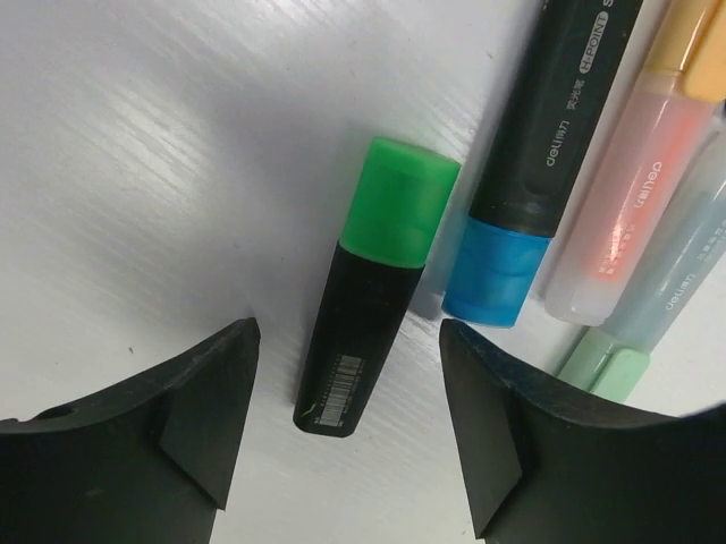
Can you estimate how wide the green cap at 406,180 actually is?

2.5 centimetres.

